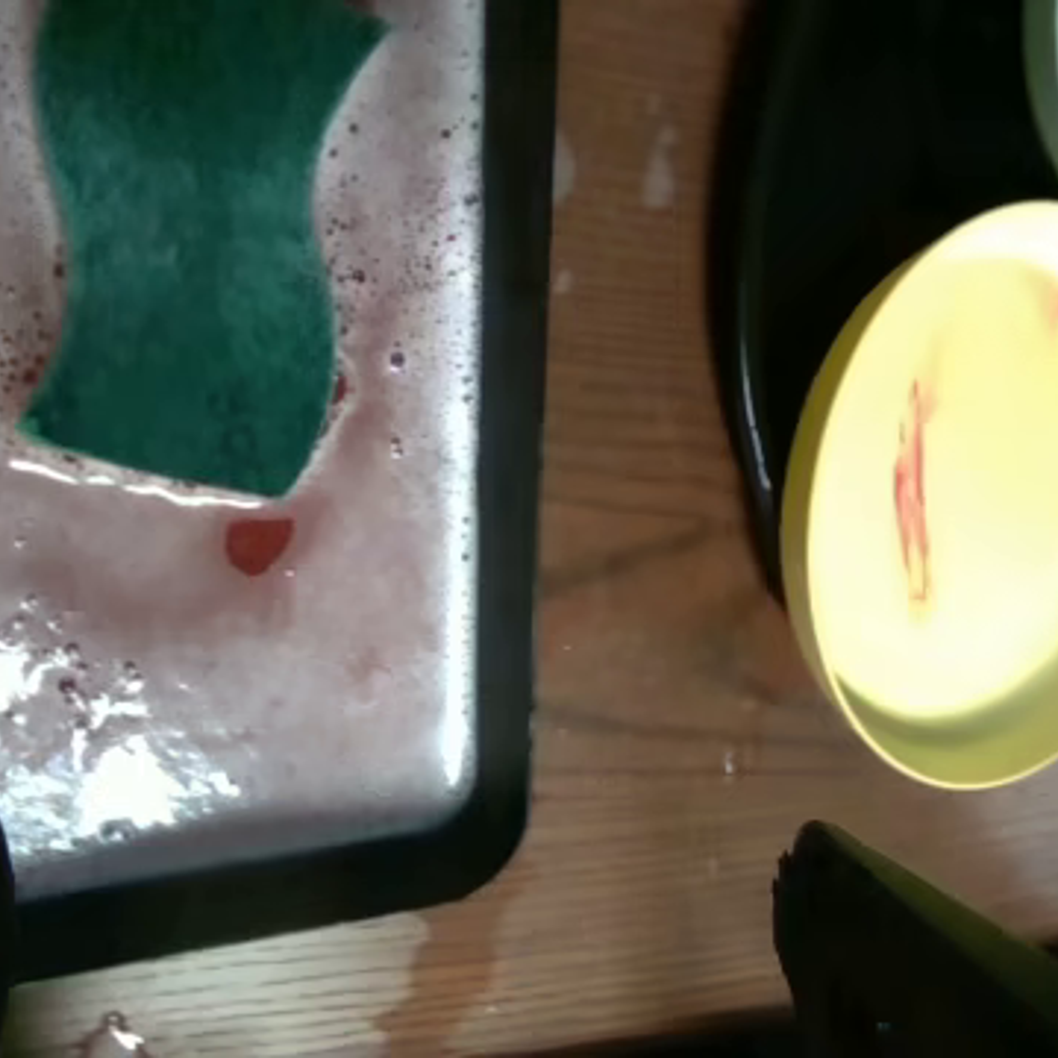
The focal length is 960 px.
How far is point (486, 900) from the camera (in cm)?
32.2
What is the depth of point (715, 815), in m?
0.342
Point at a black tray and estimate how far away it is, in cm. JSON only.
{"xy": [119, 924], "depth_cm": 25.6}
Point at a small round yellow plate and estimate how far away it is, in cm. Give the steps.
Pixel: (1000, 409)
Edge pixels: (936, 782), (1043, 204)
Span in the image = √((1043 − 936)² + (782 − 204)²) = 588 px
True span ≈ 19.5 cm
Depth = focal length × true span ÷ span in the image = 960 × 19.5 ÷ 588 = 31.8 cm
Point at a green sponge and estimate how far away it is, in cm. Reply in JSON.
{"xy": [192, 86], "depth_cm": 20.4}
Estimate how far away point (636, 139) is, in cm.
26.7
